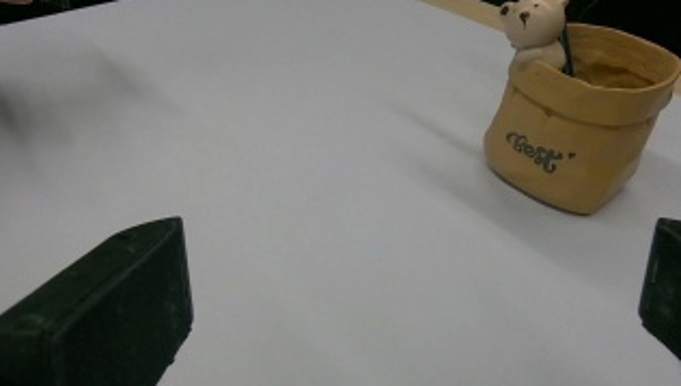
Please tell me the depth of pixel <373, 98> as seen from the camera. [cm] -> Roughly 35.8 cm.
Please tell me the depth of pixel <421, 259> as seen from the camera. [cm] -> Roughly 23.1 cm.
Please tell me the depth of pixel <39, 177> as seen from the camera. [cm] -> Roughly 29.9 cm.
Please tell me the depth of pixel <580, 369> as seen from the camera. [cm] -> Roughly 18.1 cm.
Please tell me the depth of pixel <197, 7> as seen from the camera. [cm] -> Roughly 52.1 cm.
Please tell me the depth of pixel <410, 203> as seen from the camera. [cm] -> Roughly 26.4 cm.
